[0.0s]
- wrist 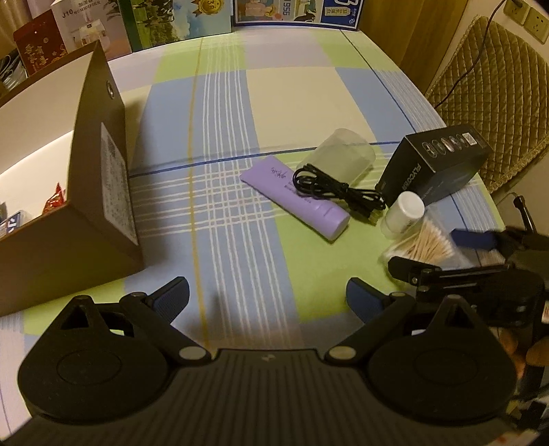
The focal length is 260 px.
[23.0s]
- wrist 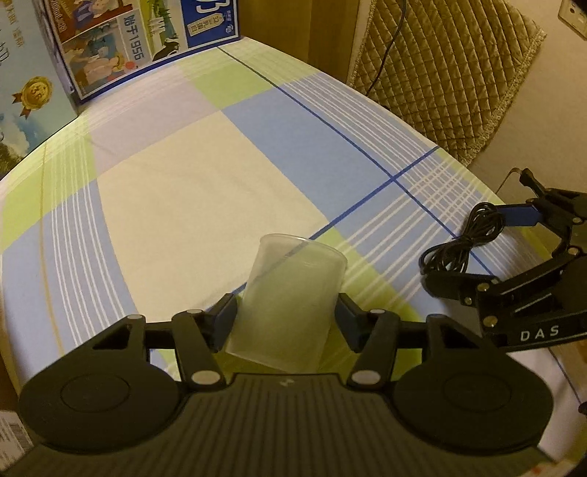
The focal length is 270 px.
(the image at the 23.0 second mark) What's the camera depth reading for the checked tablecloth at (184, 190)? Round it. Around 20 centimeters.
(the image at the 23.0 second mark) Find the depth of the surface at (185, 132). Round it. Around 24 centimeters.
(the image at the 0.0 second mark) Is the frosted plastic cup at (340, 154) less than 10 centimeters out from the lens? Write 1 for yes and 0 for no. 0
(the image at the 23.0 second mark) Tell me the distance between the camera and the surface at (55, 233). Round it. Around 18 centimeters.
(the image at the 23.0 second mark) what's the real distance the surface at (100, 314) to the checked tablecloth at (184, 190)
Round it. Around 11 centimeters.
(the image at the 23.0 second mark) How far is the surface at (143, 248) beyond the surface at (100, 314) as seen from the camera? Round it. Around 3 centimeters.
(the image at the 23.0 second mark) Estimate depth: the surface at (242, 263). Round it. Around 17 centimeters.
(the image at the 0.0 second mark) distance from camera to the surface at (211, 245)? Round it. Around 22 centimeters.
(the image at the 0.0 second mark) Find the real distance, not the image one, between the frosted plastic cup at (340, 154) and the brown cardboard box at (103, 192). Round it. Around 22 centimeters.
